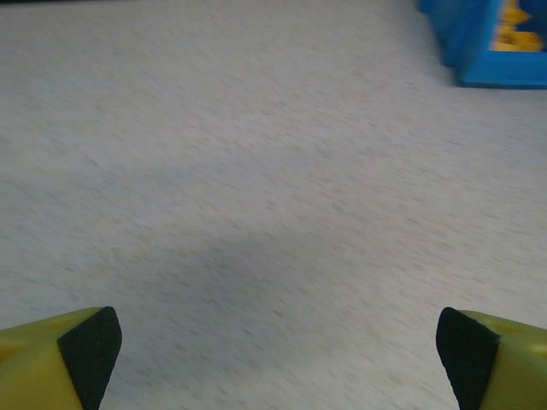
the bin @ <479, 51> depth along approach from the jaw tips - 0.34 metres
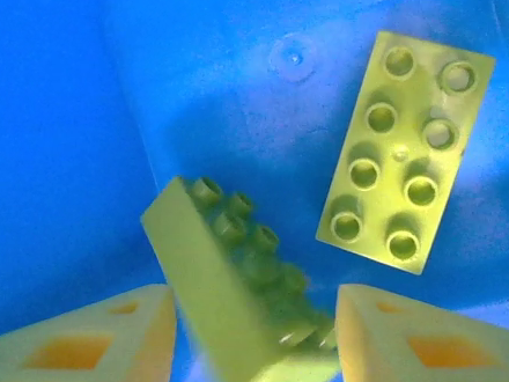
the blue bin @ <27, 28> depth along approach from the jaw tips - 0.07 metres
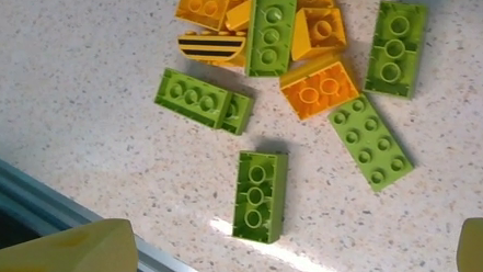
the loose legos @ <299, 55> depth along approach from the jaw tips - 0.22 metres
